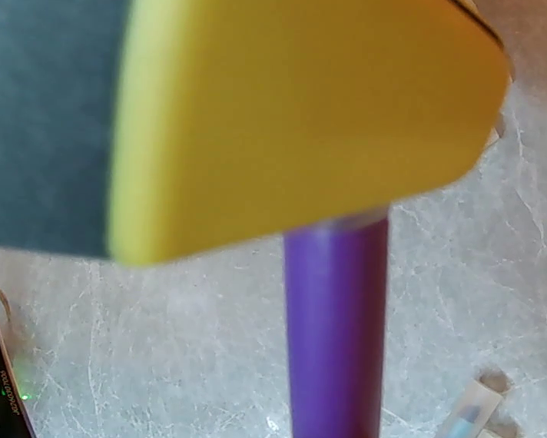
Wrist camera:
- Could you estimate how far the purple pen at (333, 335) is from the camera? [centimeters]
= 6.9
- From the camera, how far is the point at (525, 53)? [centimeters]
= 23.4
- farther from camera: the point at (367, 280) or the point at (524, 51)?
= point at (524, 51)
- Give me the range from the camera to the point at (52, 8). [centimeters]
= 3.4
